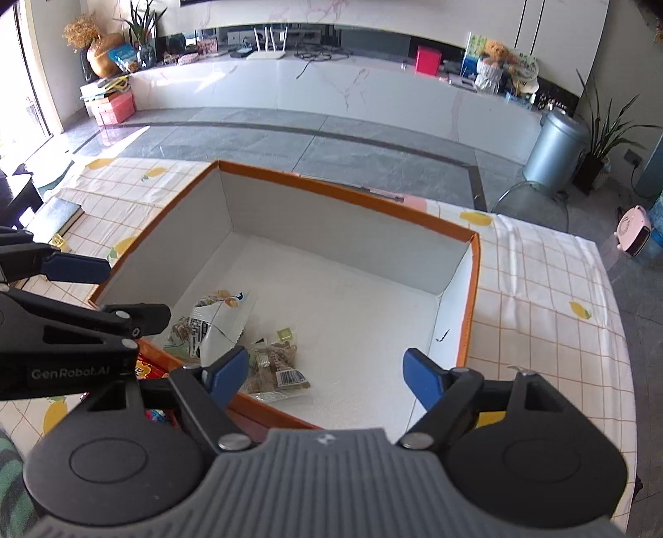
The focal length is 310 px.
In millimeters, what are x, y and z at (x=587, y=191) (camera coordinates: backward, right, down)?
(-1308, 1541, -521)

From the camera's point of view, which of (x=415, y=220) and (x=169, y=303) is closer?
(x=415, y=220)

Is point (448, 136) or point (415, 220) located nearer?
point (415, 220)

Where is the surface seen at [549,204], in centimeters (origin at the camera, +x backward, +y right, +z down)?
(-118.7, 106.7, -36.0)

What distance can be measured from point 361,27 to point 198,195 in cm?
162.7

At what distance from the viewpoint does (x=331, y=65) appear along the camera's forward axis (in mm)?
1269

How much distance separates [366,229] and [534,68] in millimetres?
1663

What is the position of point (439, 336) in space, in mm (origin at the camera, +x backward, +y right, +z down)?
(-286, 109, 56)

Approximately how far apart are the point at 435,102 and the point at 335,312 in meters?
1.413

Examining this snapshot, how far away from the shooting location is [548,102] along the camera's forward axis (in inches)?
45.71

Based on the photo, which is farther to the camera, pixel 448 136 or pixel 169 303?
pixel 448 136

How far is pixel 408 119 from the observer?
1.412m

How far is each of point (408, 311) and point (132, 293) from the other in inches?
11.79

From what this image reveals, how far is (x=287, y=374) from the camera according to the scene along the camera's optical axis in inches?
10.90

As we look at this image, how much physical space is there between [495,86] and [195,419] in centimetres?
178.8

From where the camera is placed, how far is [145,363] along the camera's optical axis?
0.276 meters

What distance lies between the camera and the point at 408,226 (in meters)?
0.297

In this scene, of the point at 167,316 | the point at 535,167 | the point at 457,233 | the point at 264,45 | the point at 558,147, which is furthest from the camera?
the point at 264,45

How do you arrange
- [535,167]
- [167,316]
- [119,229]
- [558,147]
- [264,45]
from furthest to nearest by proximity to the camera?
[264,45], [535,167], [558,147], [119,229], [167,316]

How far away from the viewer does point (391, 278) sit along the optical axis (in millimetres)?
368

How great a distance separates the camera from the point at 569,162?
41.79 inches

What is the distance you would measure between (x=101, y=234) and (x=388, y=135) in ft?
4.463

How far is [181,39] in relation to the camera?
1.458 m
